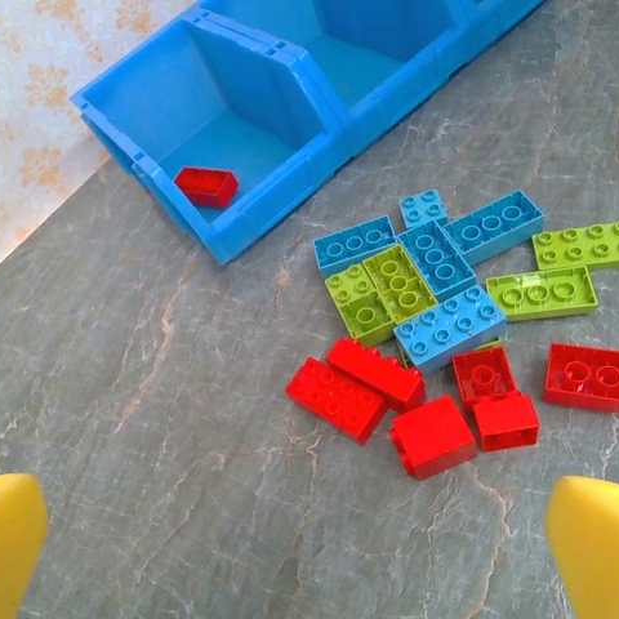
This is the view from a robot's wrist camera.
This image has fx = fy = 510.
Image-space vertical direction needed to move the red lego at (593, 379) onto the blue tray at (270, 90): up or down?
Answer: up
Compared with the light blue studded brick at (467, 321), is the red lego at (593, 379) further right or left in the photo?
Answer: right
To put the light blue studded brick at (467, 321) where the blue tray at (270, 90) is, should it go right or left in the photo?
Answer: left
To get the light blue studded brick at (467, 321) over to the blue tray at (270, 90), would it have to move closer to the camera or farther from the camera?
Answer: farther
